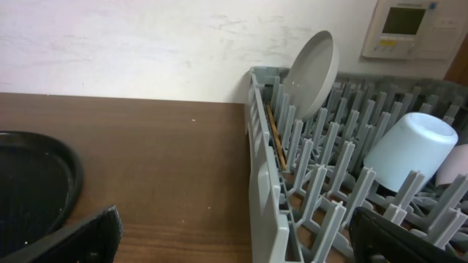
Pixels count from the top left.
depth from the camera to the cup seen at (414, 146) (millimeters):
266
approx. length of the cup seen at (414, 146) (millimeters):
101
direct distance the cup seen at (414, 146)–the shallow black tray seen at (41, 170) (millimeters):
504
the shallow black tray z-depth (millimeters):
354
